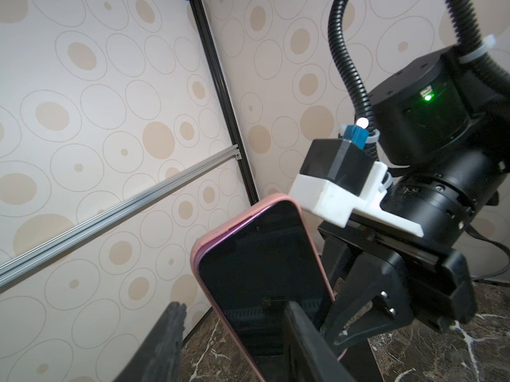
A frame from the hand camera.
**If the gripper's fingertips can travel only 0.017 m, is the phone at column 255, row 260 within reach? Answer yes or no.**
No

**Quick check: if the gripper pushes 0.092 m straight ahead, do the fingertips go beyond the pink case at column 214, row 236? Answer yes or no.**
Yes

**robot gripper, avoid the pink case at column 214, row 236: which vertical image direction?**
down

